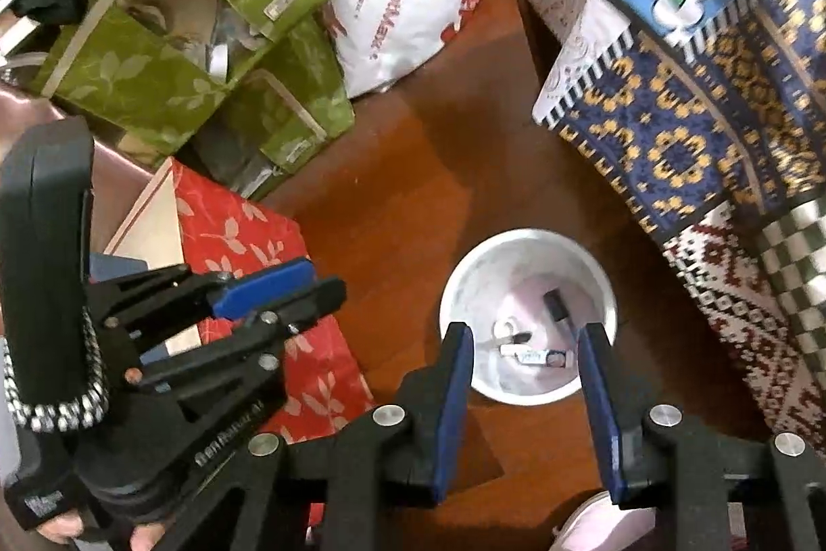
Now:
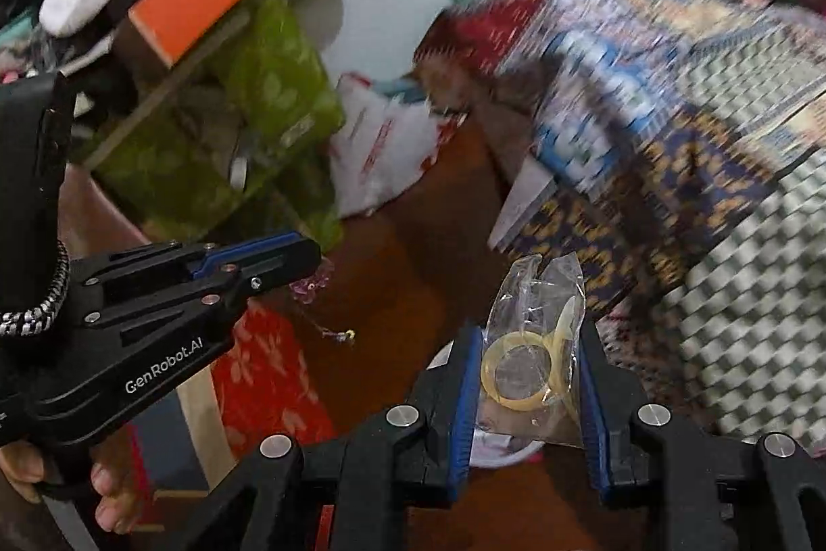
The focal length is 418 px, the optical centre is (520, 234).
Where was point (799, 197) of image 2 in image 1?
out of view
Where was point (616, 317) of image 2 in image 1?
[707, 229]
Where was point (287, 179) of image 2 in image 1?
[283, 63]
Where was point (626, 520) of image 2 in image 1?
hidden
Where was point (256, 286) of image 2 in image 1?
moved
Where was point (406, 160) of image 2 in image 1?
[424, 28]
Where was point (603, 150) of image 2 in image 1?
out of view
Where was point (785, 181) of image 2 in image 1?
out of view
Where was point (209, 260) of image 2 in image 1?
moved
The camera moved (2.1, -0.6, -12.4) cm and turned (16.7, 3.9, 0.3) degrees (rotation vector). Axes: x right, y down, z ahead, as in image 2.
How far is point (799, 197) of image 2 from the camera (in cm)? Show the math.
In image 1: out of view, so can't triangulate
Depth: about 28.1 cm
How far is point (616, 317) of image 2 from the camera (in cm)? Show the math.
In image 1: (707, 229)
Lens distortion: too large to triangulate
Depth: about 39.7 cm
